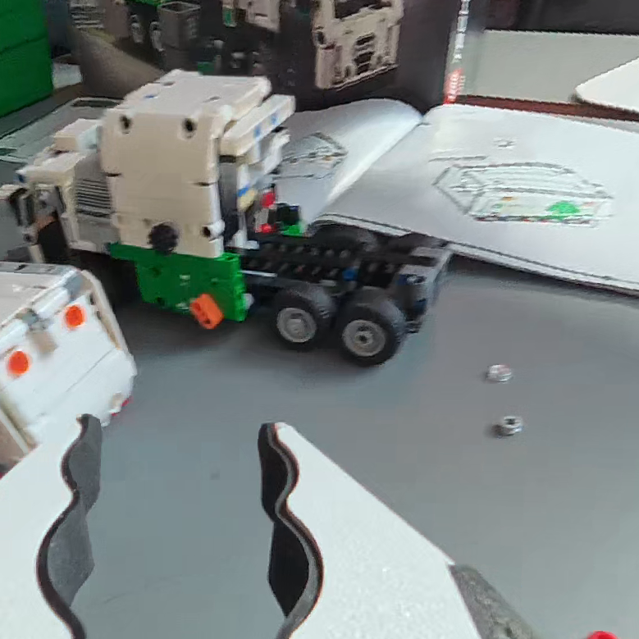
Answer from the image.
Range to the black wheeled chassis near <333, 274>? (Unit: millimetres) Answer in JSON.
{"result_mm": 322}
Along the viewing direction, how far away is the spot at <227, 253>? (Unit: millimetres) Answer in JSON.
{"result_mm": 312}
What is the distance between the camera and the spot at <597, 588>? (Unit: millimetres) Answer in JSON.
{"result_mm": 210}
In three-dimensional space, how far apart are the black wheeled chassis near <333, 274> and the spot at <93, 426>? (Unit: millimetres) Answer in JSON.
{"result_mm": 203}
how far away is the spot at <96, 580> from the camera in this shot
(Unit: millimetres) Answer in JSON.
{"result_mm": 207}
Guess how far the spot at <385, 386> is from the lens. (Unit: millimetres) Answer in JSON.
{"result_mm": 298}
